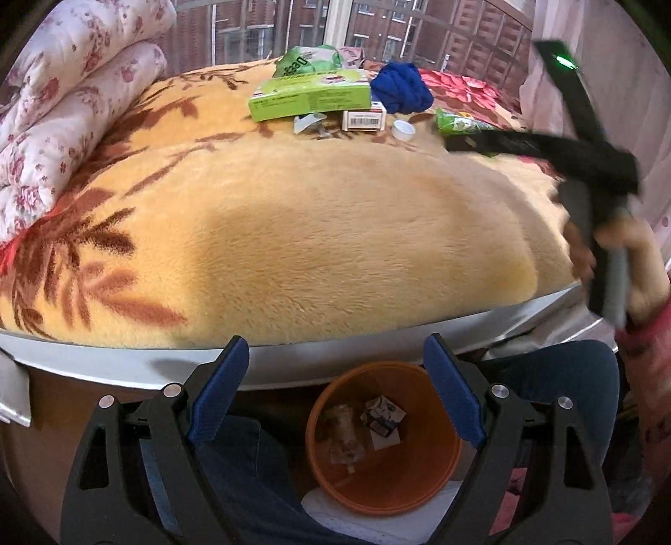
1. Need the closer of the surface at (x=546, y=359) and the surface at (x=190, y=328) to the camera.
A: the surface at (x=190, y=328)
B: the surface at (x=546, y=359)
A
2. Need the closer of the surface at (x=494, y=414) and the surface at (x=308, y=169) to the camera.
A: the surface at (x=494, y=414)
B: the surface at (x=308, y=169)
A
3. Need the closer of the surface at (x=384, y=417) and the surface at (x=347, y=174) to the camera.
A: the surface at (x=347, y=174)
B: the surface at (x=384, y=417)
A
